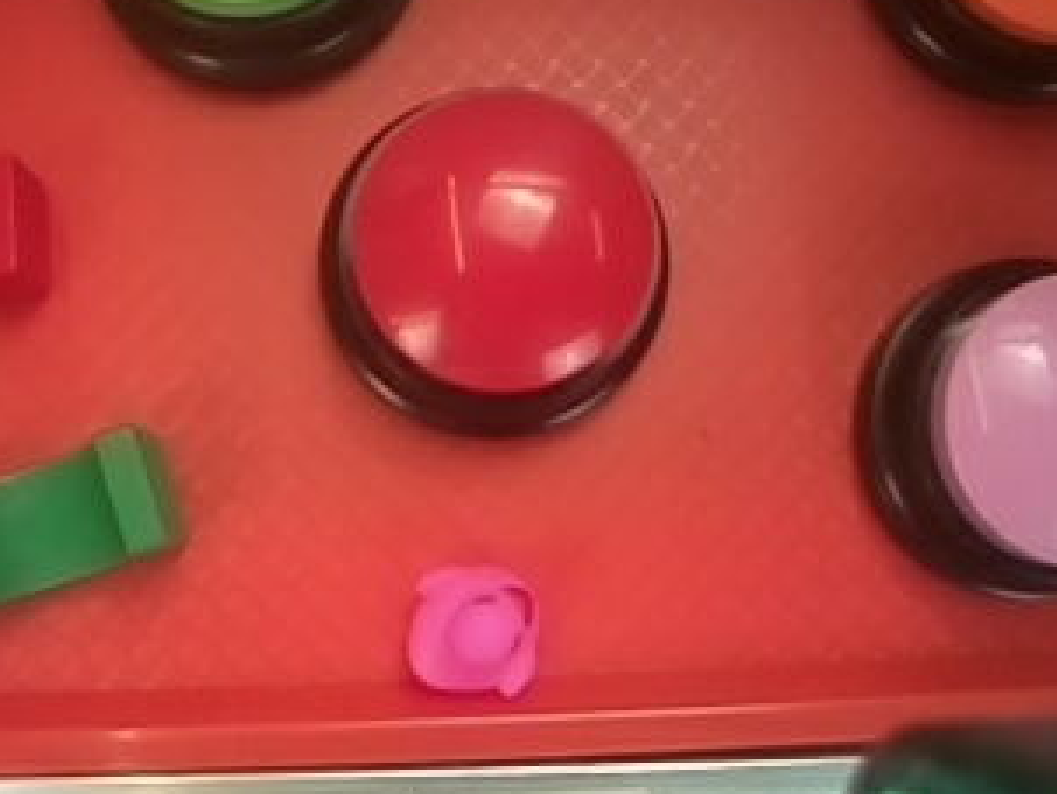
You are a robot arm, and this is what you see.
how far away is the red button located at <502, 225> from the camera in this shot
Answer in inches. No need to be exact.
I'd estimate 11 in.
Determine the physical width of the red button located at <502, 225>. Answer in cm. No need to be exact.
Probably around 8 cm.
